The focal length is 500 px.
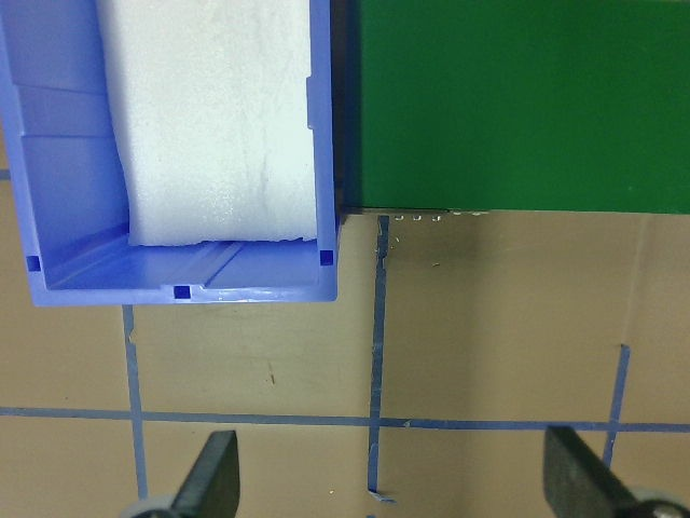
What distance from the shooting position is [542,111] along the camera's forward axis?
1.173 feet

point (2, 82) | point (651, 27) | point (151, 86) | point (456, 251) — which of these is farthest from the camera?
point (456, 251)

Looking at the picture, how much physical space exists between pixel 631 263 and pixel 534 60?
22.4cm

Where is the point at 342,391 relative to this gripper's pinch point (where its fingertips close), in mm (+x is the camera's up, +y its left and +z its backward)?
(-72, 18, -336)

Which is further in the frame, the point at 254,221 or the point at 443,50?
the point at 254,221

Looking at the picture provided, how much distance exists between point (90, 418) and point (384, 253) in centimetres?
34.2

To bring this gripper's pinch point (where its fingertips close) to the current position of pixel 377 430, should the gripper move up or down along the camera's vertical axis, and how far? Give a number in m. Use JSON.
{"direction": "down", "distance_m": 0.114}

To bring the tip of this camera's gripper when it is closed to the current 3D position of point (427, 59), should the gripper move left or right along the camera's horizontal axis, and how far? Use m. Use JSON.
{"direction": "right", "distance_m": 0.043}

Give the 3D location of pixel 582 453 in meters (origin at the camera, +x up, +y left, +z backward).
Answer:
(-0.048, -0.059, -0.124)

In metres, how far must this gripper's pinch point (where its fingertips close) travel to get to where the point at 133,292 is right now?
0.226

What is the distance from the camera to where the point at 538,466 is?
0.515m

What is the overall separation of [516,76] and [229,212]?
244 millimetres

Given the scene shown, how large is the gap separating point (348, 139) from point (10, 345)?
0.392 meters

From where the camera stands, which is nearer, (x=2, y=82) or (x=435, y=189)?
(x=2, y=82)

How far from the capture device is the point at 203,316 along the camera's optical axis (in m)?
0.478

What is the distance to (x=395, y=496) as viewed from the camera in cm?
52.5

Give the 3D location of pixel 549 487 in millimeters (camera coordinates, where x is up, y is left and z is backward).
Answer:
(-64, -57, -141)

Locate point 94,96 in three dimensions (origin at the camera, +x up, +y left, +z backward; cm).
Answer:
(12.5, 19.2, -37.8)

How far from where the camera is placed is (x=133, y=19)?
380mm

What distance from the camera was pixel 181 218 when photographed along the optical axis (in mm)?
417

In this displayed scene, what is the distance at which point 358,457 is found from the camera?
514mm

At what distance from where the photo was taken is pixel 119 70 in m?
0.388

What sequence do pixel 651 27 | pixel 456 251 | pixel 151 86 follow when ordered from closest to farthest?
pixel 651 27 < pixel 151 86 < pixel 456 251

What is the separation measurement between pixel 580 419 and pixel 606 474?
1.435 feet

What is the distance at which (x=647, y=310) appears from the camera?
473 millimetres

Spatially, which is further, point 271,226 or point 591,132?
point 271,226

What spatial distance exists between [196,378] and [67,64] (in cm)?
29.6
